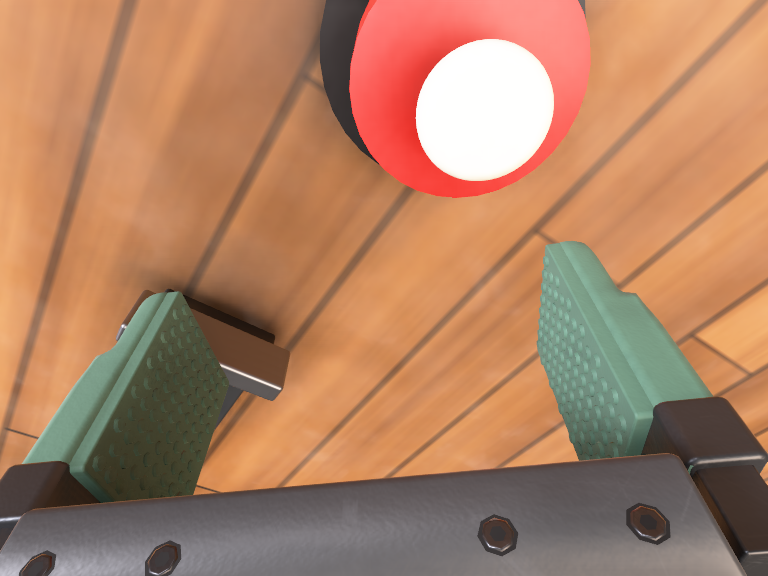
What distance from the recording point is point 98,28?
0.163 meters

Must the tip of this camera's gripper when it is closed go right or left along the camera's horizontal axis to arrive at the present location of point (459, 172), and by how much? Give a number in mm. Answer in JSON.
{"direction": "right", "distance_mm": 23}

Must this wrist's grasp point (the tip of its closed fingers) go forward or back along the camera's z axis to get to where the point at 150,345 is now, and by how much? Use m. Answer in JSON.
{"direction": "back", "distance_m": 0.024}

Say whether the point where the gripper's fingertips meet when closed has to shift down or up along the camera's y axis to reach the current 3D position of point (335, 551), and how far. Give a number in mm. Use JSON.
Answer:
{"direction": "down", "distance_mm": 24}

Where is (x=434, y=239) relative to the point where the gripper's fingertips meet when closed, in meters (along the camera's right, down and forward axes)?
(0.028, -0.032, 0.085)

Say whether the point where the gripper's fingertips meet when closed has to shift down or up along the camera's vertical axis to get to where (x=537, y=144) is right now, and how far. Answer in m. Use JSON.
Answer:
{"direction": "up", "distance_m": 0.044}

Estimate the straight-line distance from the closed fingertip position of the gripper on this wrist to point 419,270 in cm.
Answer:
10.0

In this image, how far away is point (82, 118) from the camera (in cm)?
18.1

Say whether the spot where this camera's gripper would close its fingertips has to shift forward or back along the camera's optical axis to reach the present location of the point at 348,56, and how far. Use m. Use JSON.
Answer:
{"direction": "forward", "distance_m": 0.027}

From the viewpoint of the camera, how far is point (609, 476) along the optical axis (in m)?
0.060

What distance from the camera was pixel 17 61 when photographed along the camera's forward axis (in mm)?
169

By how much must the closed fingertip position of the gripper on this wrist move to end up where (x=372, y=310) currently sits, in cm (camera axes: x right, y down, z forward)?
(-0.2, 0.2, 11.1)

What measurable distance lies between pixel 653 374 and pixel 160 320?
0.107 meters

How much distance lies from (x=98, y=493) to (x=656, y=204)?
22.5 centimetres

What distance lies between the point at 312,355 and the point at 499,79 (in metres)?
0.193

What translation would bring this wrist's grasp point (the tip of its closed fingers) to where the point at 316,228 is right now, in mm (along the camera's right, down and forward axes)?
(-27, -37, 81)

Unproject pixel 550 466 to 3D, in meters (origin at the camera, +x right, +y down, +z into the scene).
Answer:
(0.023, 0.024, 0.063)

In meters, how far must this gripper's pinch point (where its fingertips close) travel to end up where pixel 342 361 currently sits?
0.139

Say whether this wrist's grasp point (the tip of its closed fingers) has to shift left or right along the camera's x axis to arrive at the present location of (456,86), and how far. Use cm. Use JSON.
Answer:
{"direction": "right", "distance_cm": 2.0}

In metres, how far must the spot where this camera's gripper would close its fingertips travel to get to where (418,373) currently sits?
0.149
